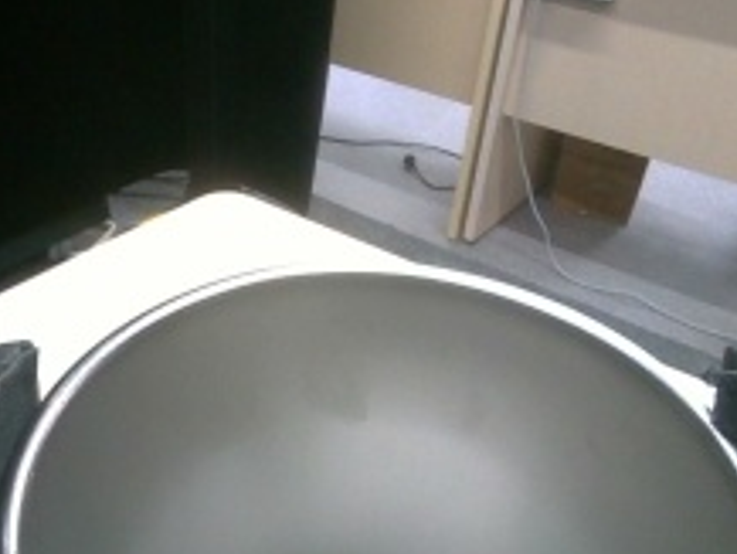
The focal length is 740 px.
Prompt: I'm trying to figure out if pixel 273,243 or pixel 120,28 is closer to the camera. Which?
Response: Pixel 273,243 is nearer.

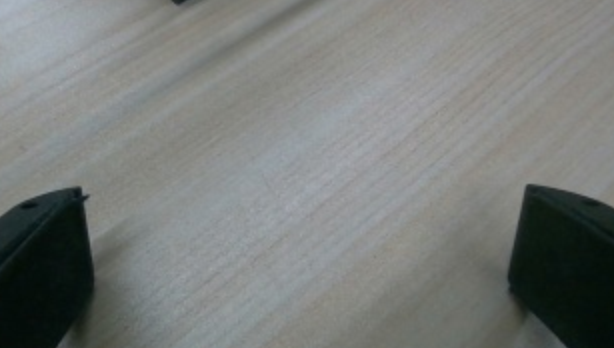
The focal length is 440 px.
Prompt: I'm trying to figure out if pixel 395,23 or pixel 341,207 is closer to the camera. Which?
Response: Pixel 341,207 is nearer.

